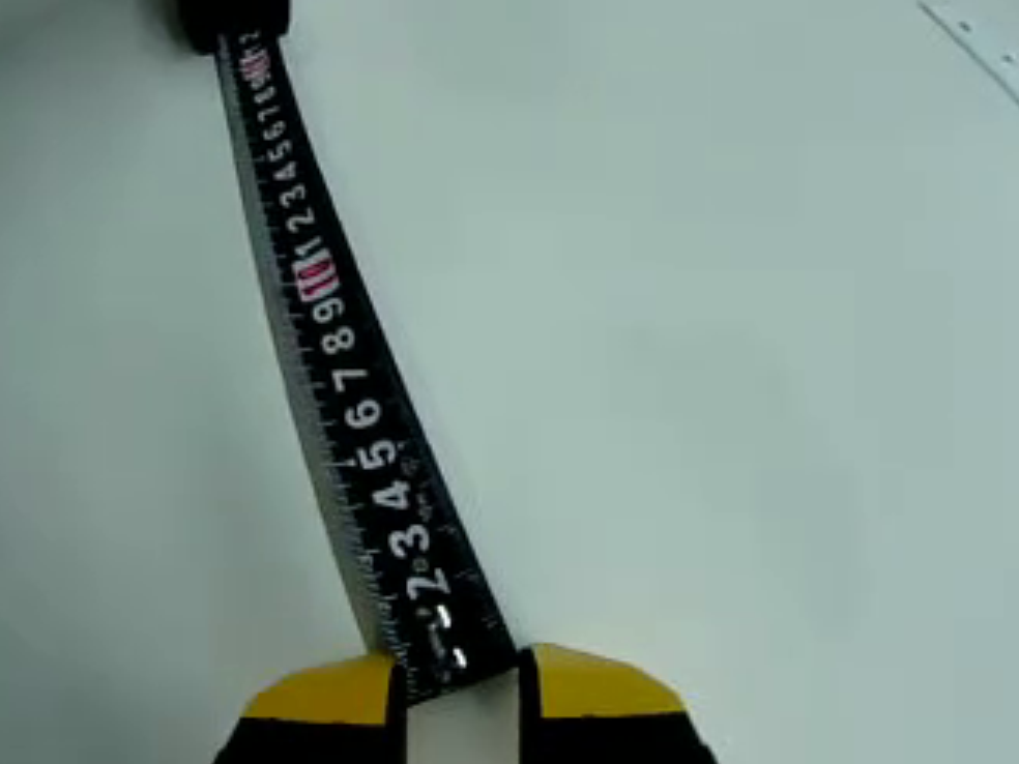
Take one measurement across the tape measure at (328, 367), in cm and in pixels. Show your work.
True size ≈ 2.7 cm
Edge pixels: (285, 384), (387, 345)
Apparent size = √((387 − 285)² + (384 − 345)²) = 109 px
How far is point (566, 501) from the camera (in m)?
0.146
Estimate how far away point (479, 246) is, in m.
0.181
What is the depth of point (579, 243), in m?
0.183
